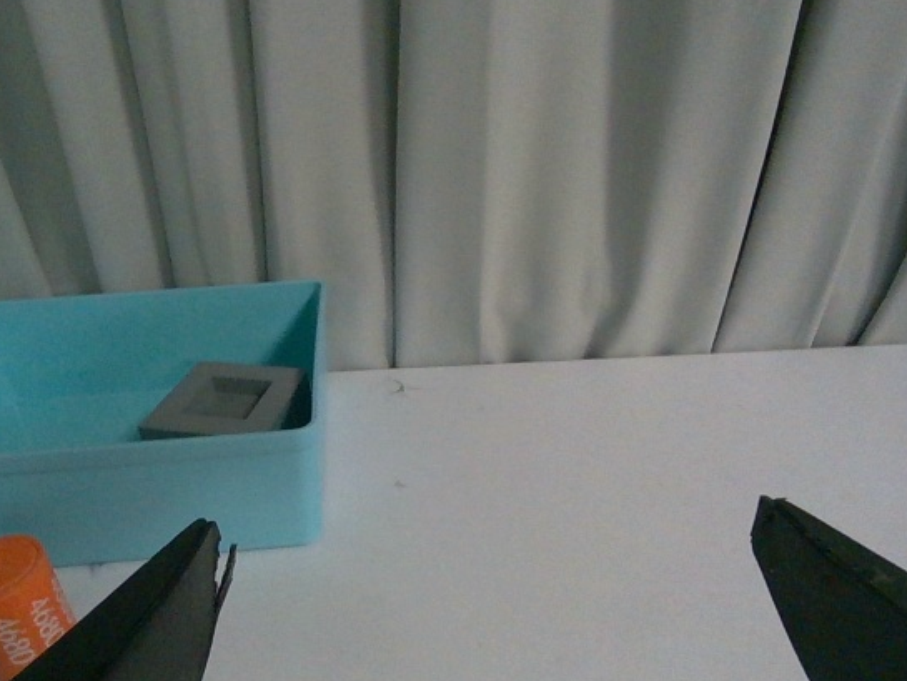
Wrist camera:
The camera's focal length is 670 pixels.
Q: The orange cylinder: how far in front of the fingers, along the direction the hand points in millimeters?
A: 152
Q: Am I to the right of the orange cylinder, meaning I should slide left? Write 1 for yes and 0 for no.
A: 1
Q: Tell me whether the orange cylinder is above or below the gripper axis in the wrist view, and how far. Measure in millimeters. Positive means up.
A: -184
